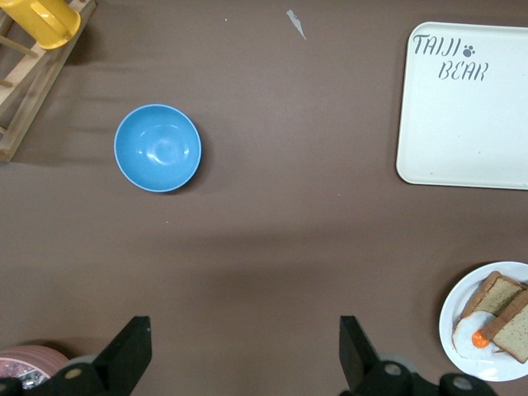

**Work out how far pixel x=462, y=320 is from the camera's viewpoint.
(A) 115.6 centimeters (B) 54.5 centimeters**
B

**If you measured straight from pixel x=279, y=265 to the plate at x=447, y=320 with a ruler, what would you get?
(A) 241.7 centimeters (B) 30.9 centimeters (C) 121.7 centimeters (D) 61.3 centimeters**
B

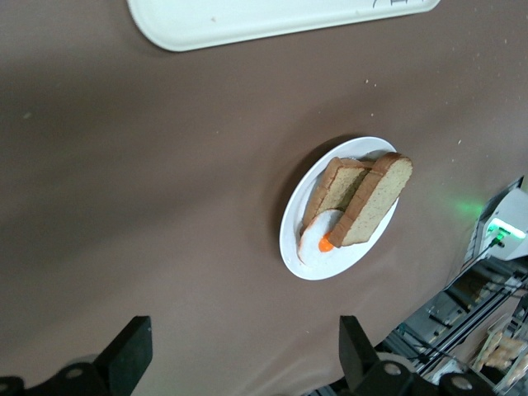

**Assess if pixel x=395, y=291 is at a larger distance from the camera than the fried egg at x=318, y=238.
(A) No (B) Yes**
B

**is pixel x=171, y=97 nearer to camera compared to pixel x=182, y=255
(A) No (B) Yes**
B

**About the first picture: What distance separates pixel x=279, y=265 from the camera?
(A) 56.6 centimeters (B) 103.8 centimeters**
A

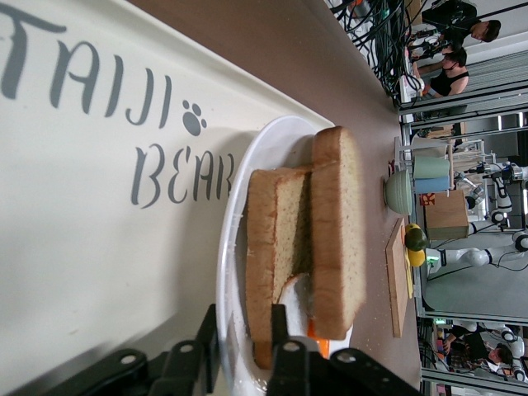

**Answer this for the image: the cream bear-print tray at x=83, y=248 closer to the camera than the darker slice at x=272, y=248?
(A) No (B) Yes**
B

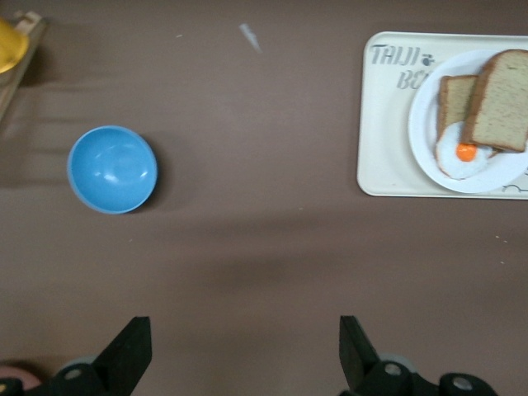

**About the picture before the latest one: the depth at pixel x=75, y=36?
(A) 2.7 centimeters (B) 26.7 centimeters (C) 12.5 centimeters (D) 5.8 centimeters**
C

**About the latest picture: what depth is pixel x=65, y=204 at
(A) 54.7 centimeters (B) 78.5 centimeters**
A

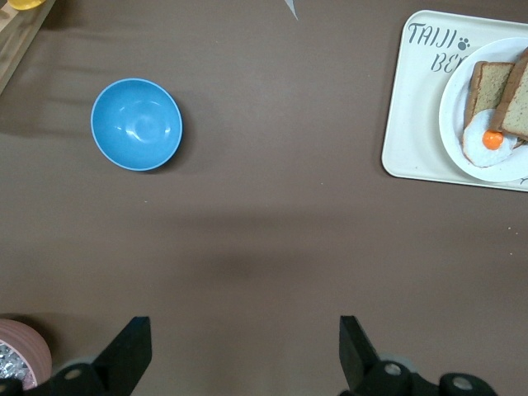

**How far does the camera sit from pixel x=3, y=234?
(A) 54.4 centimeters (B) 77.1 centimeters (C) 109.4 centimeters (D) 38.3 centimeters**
A

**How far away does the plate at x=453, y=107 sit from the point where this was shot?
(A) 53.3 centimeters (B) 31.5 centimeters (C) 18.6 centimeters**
A

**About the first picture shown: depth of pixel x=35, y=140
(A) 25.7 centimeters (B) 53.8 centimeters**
B

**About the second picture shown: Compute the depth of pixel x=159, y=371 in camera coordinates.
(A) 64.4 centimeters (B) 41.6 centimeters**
B

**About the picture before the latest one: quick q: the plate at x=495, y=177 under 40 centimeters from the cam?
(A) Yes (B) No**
B

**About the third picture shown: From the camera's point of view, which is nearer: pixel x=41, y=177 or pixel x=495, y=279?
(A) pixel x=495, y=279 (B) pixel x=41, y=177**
B

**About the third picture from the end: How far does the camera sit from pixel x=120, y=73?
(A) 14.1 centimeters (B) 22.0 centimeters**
A

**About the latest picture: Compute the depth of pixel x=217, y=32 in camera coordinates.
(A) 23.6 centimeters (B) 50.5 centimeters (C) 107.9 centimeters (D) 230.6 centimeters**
B

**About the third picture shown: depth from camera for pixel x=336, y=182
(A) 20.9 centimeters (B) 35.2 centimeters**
A

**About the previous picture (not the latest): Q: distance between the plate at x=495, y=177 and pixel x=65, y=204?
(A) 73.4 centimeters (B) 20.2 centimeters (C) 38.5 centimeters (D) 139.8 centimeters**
A

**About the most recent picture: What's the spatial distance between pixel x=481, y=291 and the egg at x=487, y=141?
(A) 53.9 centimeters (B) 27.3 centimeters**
B

